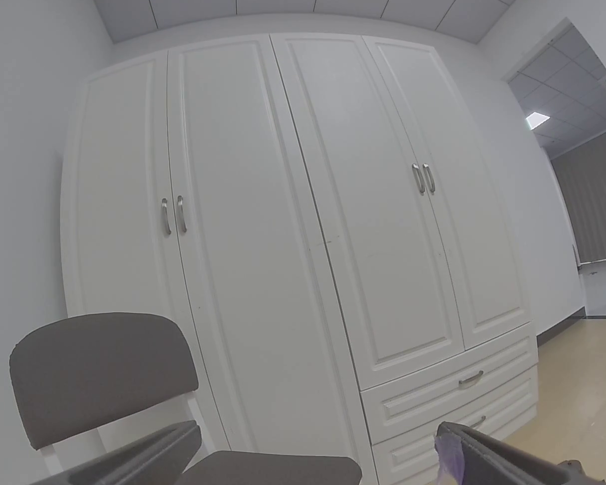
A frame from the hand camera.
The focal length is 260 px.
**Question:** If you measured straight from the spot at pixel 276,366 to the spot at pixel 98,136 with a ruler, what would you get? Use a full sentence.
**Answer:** The actual distance between the spot at pixel 276,366 and the spot at pixel 98,136 is close to 95.2 cm.

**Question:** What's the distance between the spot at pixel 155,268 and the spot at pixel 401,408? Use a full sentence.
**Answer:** The spot at pixel 401,408 lies at a distance from the spot at pixel 155,268 of about 82.8 cm.

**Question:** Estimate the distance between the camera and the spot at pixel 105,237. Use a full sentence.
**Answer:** The spot at pixel 105,237 appears at a camera distance of 66.3 cm.

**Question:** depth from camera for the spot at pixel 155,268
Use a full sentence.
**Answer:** The z-distance from the camera to the spot at pixel 155,268 is 66.1 cm.

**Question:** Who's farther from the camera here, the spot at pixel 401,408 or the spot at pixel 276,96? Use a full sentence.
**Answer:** In terms of distance to the camera, between the spot at pixel 401,408 and the spot at pixel 276,96 the larger belongs to the spot at pixel 276,96.

